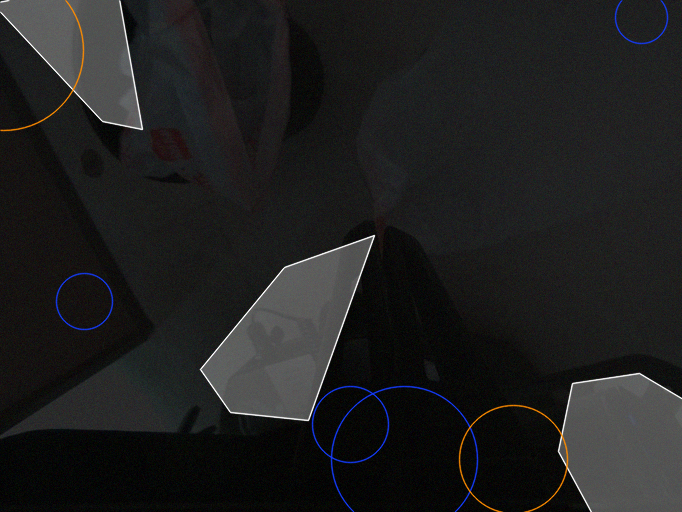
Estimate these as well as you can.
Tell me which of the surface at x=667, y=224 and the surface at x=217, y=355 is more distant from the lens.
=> The surface at x=217, y=355.
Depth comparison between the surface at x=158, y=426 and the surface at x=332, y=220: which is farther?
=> The surface at x=158, y=426.
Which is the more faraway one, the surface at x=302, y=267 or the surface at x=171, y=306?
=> The surface at x=171, y=306.
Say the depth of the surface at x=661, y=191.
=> 0.618 metres.
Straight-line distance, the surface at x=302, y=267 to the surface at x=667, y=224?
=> 0.587 metres.
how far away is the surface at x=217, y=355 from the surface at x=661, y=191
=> 0.865 metres.
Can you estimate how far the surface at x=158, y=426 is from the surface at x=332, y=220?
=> 0.721 metres.
